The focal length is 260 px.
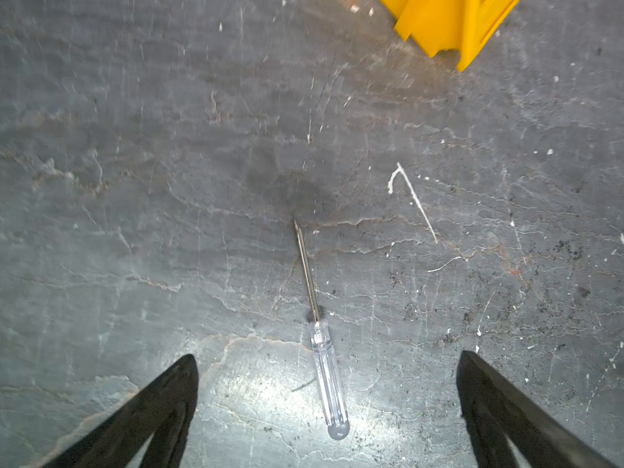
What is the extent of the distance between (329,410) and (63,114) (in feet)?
0.884

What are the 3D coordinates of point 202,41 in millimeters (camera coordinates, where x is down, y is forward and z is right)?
(-137, 201, -83)

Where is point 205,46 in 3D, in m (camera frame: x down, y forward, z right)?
(-0.134, 0.201, -0.080)

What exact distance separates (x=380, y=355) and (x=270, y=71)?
0.224m

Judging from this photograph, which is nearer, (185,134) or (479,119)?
(185,134)

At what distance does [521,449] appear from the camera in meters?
0.058

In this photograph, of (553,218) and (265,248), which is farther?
(553,218)

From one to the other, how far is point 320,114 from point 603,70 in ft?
0.993

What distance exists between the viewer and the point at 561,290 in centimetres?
22.5

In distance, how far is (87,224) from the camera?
186mm

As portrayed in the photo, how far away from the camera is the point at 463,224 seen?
217mm

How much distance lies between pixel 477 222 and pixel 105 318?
0.289 meters

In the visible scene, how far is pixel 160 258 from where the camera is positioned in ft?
0.622

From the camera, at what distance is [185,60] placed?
0.651ft

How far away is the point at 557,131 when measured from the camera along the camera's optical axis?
9.21 inches

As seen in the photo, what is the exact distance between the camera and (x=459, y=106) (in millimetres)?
223
